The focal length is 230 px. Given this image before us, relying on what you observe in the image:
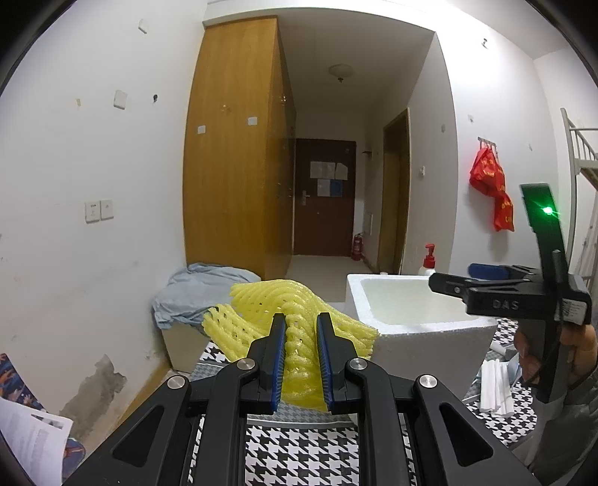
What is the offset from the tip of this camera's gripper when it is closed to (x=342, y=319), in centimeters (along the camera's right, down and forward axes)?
(2.5, 0.0, 0.1)

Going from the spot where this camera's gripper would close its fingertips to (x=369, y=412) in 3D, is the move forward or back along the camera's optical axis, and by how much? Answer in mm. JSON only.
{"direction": "back", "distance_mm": 80}

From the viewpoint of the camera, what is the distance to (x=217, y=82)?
3.881 feet

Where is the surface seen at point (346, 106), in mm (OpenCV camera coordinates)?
(747, -2508, 3099)

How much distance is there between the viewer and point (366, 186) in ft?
11.890

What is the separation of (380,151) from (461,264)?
2106 mm

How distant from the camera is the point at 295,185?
3.825 meters

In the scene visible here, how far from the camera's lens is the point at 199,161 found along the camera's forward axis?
4.423 ft

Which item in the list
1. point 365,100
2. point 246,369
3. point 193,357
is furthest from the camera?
point 365,100

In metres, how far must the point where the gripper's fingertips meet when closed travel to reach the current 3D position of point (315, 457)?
0.215

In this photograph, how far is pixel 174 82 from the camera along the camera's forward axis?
97.9 centimetres

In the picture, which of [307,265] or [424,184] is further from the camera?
[307,265]

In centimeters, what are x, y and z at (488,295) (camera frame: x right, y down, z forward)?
(13.7, 2.6, 12.5)

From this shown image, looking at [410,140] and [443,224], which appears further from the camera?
[410,140]

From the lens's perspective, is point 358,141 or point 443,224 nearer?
point 443,224

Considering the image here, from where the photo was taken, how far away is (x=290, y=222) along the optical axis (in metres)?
3.459

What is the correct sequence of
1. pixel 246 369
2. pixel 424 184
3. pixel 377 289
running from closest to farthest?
pixel 246 369 < pixel 377 289 < pixel 424 184

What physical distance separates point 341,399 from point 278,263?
2.145 m

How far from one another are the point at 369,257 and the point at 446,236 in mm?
2020

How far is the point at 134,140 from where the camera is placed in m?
0.816

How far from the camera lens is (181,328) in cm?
107.0

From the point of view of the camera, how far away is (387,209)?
2.776m

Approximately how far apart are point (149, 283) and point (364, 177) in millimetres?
3648

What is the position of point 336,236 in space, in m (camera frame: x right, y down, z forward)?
(0.632, -0.412, 4.039)

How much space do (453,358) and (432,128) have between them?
193.0 centimetres

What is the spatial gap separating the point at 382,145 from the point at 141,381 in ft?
11.271

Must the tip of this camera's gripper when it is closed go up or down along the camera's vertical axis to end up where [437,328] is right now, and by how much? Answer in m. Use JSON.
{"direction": "down", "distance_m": 0.035}
